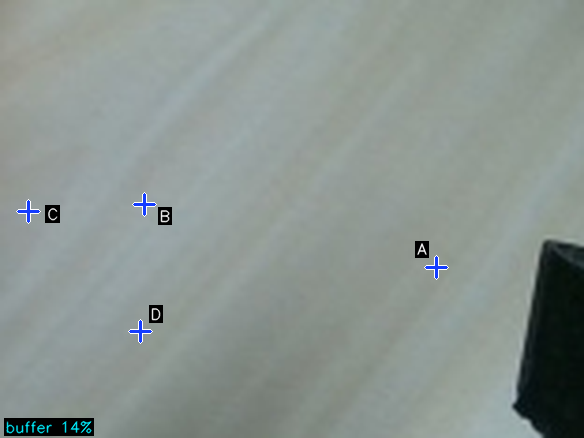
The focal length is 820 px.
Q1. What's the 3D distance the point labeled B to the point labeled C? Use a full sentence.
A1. As the crow flies, the point labeled B to the point labeled C is 28 millimeters.

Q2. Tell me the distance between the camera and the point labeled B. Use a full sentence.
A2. The distance from the camera to the point labeled B is 197 millimeters.

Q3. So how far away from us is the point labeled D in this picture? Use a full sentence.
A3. The camera is separated from the point labeled D by 182 millimeters.

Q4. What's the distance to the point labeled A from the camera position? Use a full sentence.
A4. Looking through the camera, the point labeled A is about 205 millimeters away.

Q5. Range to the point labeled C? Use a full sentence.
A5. The point labeled C lies at roughly 190 millimeters from the camera.

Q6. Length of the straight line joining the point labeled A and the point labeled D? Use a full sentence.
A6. The estimated distance from the point labeled D to the point labeled A is 74 millimeters.

